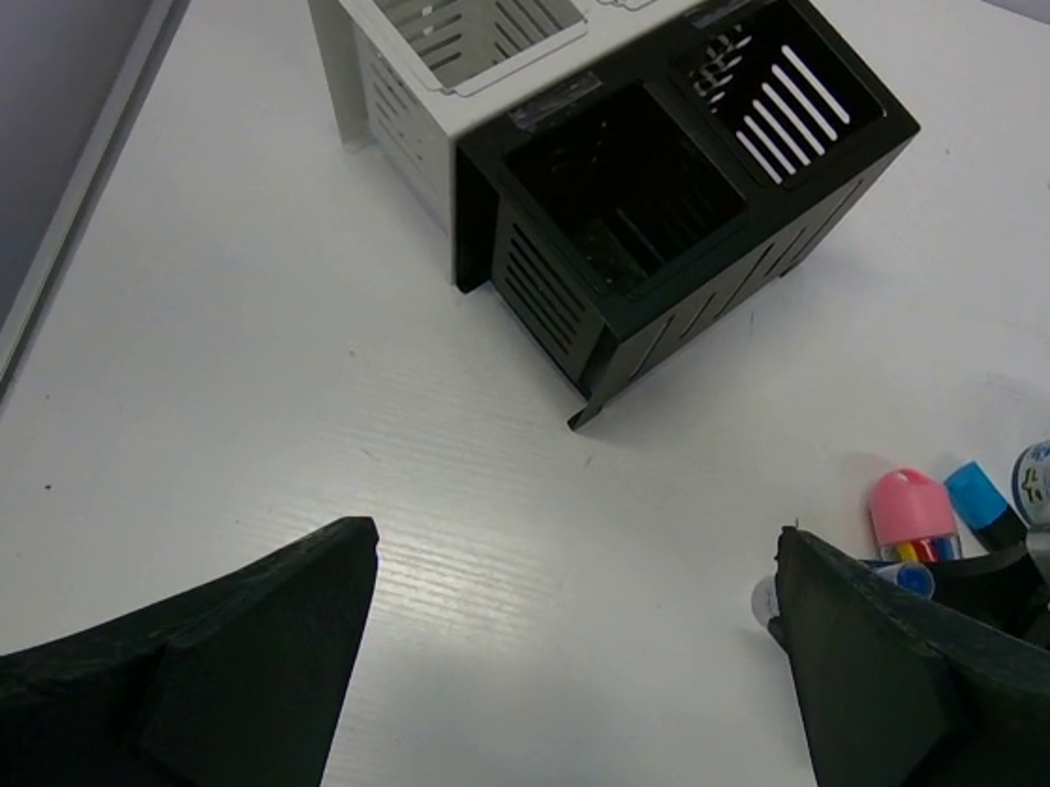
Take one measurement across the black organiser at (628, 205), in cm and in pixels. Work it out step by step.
True span ≈ 20.4 cm
Opposite edges: (504, 296), (844, 42)
Apparent span = √((844 - 504)² + (296 - 42)²) = 424 px
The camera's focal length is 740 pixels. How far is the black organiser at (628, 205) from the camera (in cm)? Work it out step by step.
Depth = focal length × true span / apparent span = 740 × 20.4 / 424 = 35.6 cm
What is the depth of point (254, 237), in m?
0.402
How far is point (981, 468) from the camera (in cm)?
43.7
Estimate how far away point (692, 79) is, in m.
0.351
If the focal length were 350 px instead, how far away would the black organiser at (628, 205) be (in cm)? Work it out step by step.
Depth = focal length × true span / apparent span = 350 × 20.4 / 424 = 16.8 cm
